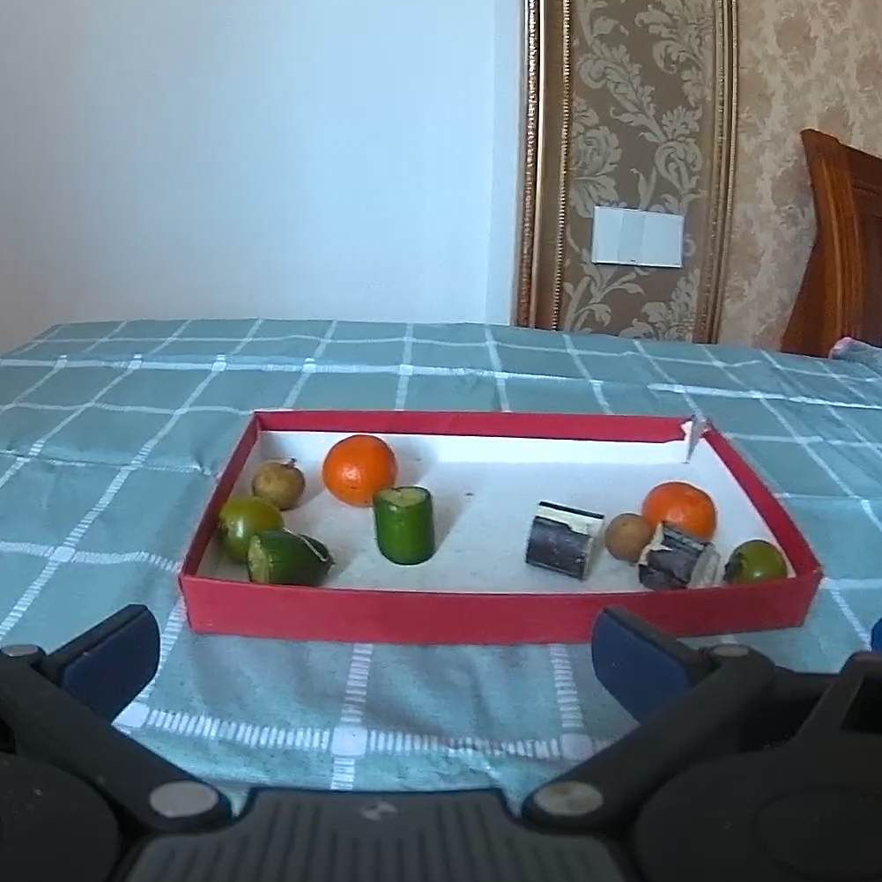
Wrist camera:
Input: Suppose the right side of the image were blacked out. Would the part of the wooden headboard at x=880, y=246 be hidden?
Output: yes
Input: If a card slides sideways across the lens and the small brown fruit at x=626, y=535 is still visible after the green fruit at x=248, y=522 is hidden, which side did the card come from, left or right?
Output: left
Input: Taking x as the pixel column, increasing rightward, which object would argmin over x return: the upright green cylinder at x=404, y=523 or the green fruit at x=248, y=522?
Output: the green fruit
